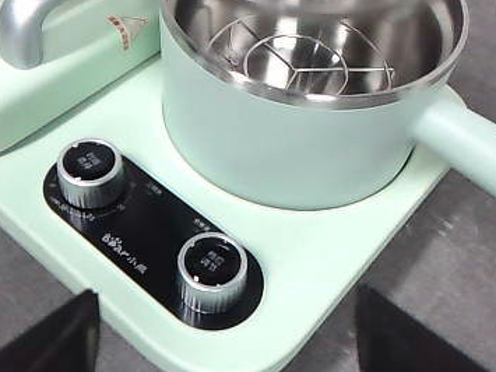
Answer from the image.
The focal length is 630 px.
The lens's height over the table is 33.1 cm.
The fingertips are 21.7 cm off the table.
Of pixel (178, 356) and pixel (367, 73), pixel (178, 356) is lower.
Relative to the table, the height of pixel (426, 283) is 0.0 cm.
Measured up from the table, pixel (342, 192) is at 6.9 cm.
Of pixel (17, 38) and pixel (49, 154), pixel (49, 154) is lower.
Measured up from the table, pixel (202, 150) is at 7.5 cm.
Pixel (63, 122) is 5.5 cm above the table.
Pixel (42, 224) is 5.5 cm above the table.
